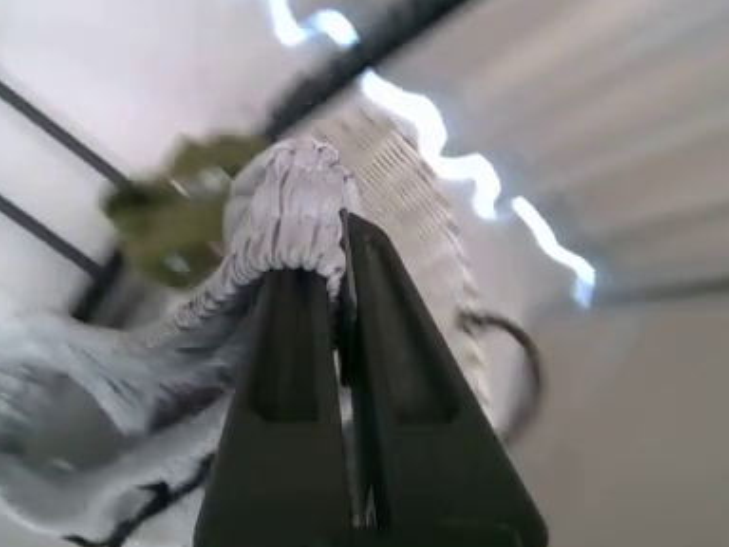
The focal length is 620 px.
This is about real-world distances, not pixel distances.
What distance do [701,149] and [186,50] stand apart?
948mm

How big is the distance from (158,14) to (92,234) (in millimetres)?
431

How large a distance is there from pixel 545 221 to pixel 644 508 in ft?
2.119

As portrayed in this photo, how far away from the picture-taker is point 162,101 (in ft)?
3.253

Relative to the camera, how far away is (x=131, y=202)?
0.538 meters

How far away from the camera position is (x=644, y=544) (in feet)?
3.571

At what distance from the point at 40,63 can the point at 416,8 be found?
2.322 ft

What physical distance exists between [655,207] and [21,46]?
1233 mm

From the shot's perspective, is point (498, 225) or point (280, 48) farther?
point (498, 225)

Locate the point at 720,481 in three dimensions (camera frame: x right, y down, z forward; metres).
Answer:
(0.565, 0.333, 1.076)

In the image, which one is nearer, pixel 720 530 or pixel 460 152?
pixel 720 530

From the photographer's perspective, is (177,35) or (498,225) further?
(498,225)

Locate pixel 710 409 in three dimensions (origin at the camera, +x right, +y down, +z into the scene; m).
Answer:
(0.588, 0.232, 1.145)

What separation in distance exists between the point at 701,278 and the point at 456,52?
70.7 centimetres

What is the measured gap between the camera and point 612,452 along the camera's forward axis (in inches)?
47.44

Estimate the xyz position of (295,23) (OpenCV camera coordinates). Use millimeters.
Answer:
(-141, -506, 1209)

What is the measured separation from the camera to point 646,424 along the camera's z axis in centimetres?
119.5

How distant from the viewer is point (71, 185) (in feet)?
2.832

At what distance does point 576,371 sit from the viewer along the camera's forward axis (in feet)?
4.423

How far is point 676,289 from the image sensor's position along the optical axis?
1.374 meters

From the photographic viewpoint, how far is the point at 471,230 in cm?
143.6
